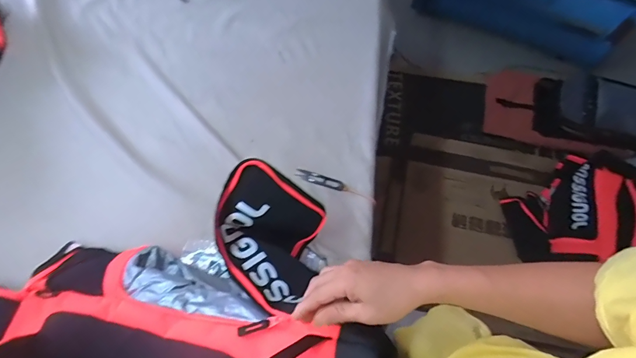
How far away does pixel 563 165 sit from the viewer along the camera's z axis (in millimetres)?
1344

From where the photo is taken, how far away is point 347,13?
0.828 meters

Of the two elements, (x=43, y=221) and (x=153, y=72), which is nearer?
(x=43, y=221)

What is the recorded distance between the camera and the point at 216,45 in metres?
0.828

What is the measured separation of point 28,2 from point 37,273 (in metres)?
0.653

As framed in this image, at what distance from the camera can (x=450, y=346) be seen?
0.488 metres

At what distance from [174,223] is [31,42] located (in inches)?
21.68

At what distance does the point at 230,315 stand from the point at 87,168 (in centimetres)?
44.0

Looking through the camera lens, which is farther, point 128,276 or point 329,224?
point 329,224

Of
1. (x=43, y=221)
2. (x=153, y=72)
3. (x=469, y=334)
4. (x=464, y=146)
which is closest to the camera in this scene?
(x=469, y=334)

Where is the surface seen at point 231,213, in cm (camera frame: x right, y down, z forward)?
(-12.5, 4.9, 52.4)

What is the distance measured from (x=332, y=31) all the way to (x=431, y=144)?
739 mm

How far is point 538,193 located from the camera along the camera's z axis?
4.251ft

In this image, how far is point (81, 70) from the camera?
787 mm

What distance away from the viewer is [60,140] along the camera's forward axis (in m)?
0.726

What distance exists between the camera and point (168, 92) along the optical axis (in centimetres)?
78.0

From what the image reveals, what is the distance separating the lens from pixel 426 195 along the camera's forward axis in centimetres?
128.1

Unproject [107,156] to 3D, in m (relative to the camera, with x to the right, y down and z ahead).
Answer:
(-0.409, -0.044, 0.706)

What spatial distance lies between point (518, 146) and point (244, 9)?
3.692ft

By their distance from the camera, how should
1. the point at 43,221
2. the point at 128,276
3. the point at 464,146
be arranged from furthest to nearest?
the point at 464,146, the point at 43,221, the point at 128,276

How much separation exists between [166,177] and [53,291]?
253mm

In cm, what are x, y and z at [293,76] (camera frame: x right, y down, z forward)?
(-5.3, -22.2, 78.3)

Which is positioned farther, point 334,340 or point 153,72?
point 153,72
